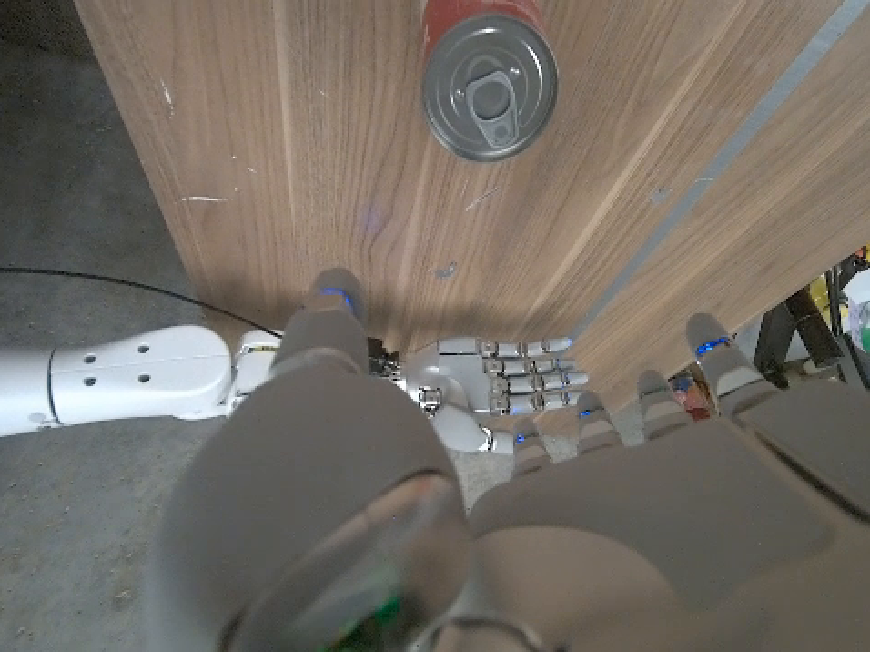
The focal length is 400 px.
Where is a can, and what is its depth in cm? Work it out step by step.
Pixel: (490, 66)
Opposite edges: (423, 81), (556, 81)
Size in pixels = 556 - 423 = 133 px
Physical size ≈ 6.4 cm
Depth = focal length × physical size / size in pixels = 400 × 6.4 / 133 = 19.2 cm
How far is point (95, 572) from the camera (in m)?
0.65
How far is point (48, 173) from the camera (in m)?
0.89
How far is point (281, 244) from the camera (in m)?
0.40
